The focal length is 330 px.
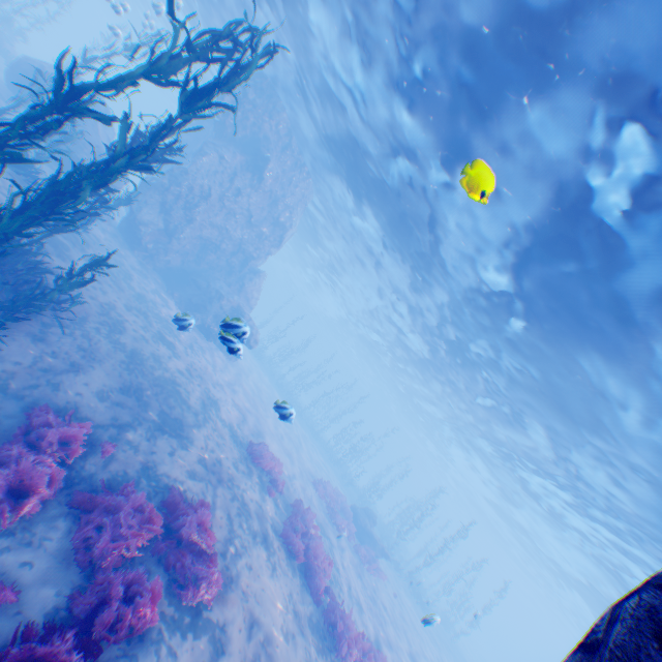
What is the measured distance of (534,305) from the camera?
12867mm

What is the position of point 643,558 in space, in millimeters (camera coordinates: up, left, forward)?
(-12229, -16853, 17828)

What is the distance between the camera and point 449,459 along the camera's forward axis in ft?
157

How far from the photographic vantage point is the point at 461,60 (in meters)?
9.21

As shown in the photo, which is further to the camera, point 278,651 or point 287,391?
point 287,391

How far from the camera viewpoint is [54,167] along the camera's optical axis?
16453 mm

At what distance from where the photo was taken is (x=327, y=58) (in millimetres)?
14219

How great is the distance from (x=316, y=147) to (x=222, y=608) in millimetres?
22128

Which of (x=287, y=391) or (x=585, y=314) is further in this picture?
(x=287, y=391)

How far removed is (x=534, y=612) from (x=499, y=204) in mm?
103849

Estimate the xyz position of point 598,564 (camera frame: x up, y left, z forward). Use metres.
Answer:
(-16.89, -19.36, 23.97)

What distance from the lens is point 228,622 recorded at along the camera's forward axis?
666cm

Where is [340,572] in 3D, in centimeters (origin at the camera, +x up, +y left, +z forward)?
(-1093, -44, 1498)

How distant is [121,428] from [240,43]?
369 inches

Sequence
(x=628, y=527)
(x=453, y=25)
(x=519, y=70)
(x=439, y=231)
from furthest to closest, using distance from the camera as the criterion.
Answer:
(x=628, y=527) > (x=439, y=231) > (x=453, y=25) > (x=519, y=70)

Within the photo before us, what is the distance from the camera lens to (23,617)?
4.57 m

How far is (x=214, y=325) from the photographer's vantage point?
2155cm

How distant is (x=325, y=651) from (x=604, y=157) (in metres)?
14.7

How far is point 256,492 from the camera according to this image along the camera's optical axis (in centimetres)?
1224

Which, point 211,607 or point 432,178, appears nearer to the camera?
point 211,607

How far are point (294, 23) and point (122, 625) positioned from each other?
2054 cm

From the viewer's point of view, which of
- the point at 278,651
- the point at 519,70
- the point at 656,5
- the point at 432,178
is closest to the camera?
the point at 656,5

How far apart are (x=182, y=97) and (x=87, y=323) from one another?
24.2 ft
